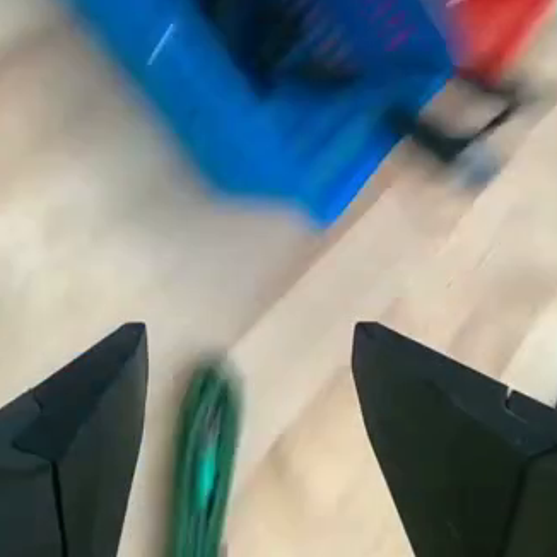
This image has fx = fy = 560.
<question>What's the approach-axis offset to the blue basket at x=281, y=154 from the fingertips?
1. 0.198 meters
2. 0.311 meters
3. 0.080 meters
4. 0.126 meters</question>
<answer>3</answer>
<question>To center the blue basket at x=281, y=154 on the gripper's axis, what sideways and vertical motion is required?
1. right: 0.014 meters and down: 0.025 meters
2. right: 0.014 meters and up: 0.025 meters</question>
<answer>2</answer>
